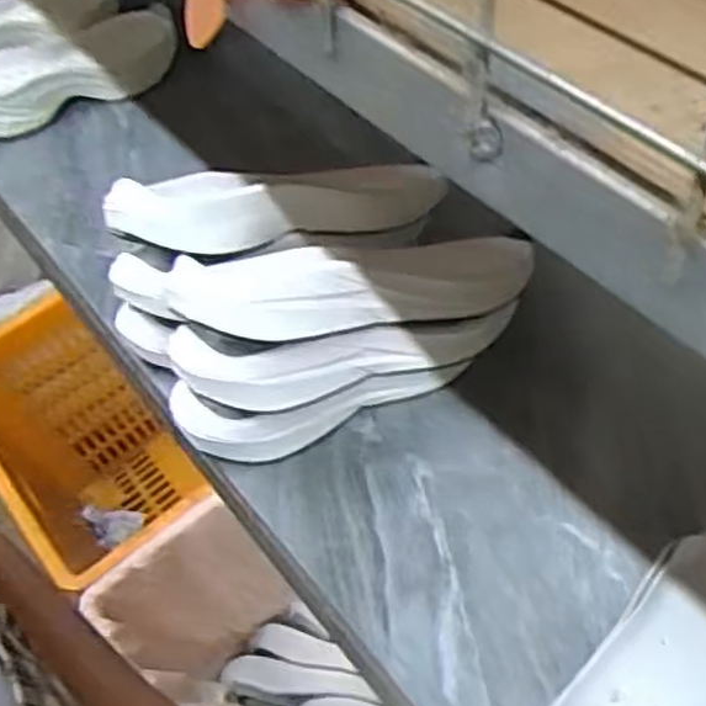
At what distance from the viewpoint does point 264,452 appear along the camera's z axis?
0.618m

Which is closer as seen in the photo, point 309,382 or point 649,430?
point 309,382

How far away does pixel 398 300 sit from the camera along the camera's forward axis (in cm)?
59.2

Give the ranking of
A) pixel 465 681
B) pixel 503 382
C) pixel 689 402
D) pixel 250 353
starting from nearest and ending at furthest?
pixel 465 681 → pixel 250 353 → pixel 689 402 → pixel 503 382

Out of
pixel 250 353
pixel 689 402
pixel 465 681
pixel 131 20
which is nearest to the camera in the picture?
pixel 465 681

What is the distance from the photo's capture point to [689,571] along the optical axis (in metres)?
0.526

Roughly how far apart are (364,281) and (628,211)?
376mm

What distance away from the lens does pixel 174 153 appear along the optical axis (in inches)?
35.85

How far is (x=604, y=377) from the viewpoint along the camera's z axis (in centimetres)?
67.5

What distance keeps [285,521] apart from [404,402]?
0.432 feet

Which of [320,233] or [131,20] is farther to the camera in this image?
[131,20]

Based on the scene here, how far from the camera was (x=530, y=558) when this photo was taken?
0.569 metres

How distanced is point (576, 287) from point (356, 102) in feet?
1.418

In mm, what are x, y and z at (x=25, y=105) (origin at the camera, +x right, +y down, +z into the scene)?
(-323, -245, 915)

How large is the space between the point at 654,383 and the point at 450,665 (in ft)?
0.904

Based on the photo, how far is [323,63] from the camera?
271 millimetres

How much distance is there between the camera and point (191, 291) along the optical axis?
0.548 meters

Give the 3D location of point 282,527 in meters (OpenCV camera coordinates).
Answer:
(-0.047, 0.118, 0.596)

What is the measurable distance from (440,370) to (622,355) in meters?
0.144

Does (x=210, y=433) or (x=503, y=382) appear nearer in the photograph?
(x=210, y=433)

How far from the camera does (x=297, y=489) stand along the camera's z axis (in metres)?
0.617

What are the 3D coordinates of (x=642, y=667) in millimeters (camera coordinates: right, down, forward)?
(163, 178, 479)

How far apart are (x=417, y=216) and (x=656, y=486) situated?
0.921 feet
